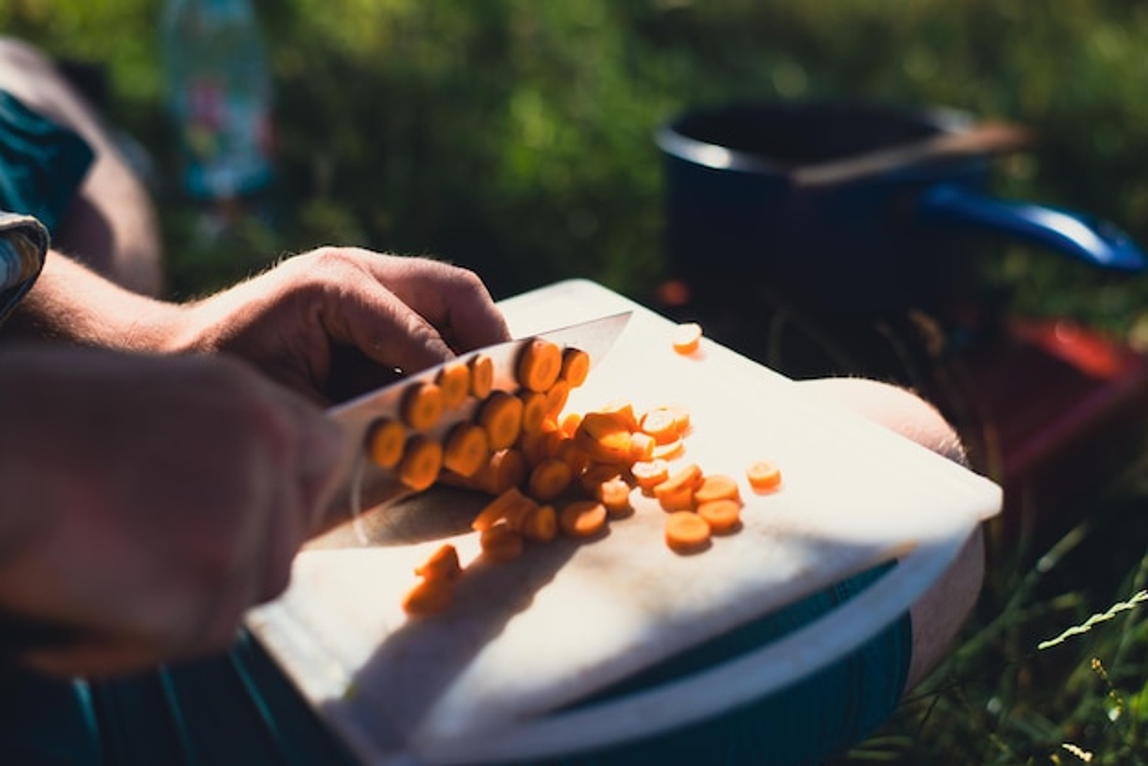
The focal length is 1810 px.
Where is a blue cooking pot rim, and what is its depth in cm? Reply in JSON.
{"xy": [776, 167], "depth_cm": 107.5}
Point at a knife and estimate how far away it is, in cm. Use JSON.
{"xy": [391, 396], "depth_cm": 63.6}
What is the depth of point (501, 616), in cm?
64.4
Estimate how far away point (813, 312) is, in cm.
108.8
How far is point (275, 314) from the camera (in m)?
0.715
